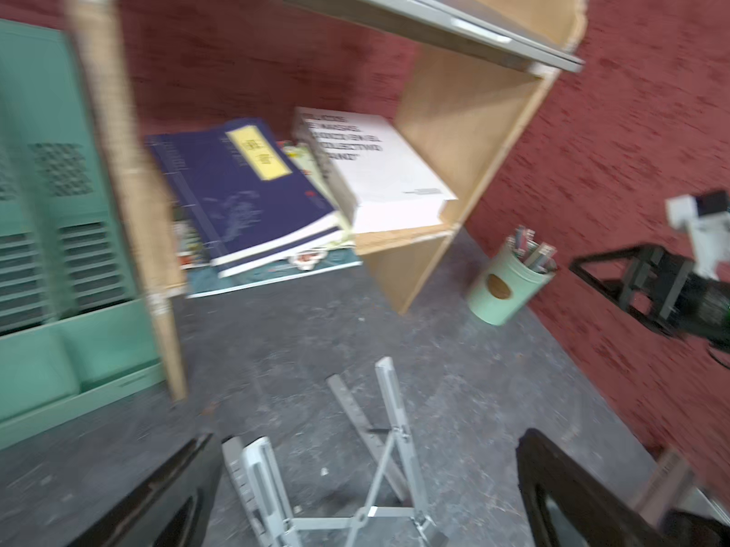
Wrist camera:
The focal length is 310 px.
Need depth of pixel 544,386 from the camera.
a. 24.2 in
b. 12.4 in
a. 24.2 in
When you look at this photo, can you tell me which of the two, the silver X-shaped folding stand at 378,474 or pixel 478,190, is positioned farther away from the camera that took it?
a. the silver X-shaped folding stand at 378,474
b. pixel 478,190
b. pixel 478,190
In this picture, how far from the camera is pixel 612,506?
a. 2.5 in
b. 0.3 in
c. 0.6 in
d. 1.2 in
a. 2.5 in
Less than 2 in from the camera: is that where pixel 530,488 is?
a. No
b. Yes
a. No
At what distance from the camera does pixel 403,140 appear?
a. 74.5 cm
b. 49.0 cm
b. 49.0 cm
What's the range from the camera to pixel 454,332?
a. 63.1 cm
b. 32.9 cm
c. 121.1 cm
a. 63.1 cm
